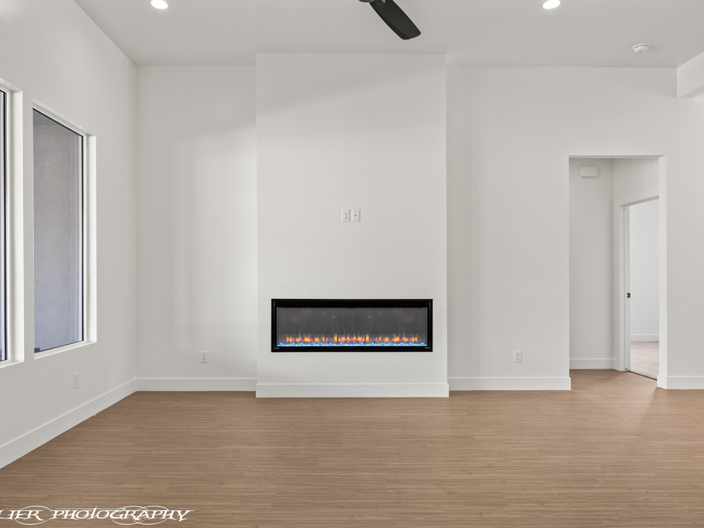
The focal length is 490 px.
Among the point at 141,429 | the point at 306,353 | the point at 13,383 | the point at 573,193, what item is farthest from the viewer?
the point at 573,193

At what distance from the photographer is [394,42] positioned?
4.18 m

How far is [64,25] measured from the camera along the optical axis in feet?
11.2

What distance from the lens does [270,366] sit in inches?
170

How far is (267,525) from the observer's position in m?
2.08

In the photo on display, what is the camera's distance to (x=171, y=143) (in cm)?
463

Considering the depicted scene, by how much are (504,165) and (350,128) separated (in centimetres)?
152

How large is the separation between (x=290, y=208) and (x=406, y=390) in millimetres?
1920

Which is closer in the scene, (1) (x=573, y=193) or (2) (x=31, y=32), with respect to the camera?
(2) (x=31, y=32)

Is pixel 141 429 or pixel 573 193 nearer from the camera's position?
pixel 141 429

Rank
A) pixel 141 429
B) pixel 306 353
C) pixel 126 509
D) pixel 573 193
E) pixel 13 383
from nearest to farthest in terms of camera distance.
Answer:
pixel 126 509, pixel 13 383, pixel 141 429, pixel 306 353, pixel 573 193

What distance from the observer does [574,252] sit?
549 centimetres

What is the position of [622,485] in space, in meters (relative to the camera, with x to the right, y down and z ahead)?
(1.38, 1.13, 2.48)

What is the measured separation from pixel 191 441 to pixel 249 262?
188cm

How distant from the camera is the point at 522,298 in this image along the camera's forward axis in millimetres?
4632

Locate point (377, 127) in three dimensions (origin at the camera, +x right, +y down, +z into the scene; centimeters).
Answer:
(23, -123, 438)

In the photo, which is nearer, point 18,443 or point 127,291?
point 18,443

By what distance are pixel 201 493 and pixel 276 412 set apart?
1.46 meters

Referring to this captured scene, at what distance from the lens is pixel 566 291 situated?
4639mm

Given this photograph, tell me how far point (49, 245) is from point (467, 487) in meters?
3.07

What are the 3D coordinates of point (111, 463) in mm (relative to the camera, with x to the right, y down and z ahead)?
(-1371, 1137, 2773)

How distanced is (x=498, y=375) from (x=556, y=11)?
312cm

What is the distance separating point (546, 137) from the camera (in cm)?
465
